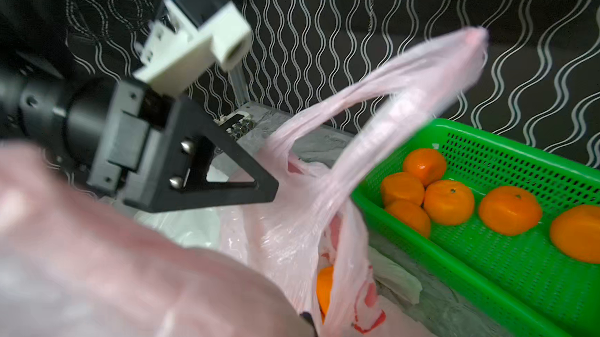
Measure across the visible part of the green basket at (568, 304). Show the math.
Physical size ≈ 25.6 cm
Opposite edges: (489, 315), (553, 154)
Size in the image = √((553 - 489)² + (315 - 154)²) = 173 px
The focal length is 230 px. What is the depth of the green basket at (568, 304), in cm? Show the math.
Distance from the camera = focal length × physical size / size in the image = 230 × 25.6 / 173 = 34.0 cm
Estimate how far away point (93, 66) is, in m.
0.526
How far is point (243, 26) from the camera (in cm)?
16.3
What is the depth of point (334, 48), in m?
0.558
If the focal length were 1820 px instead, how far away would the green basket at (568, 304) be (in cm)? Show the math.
Distance from the camera = focal length × physical size / size in the image = 1820 × 25.6 / 173 = 269.3 cm
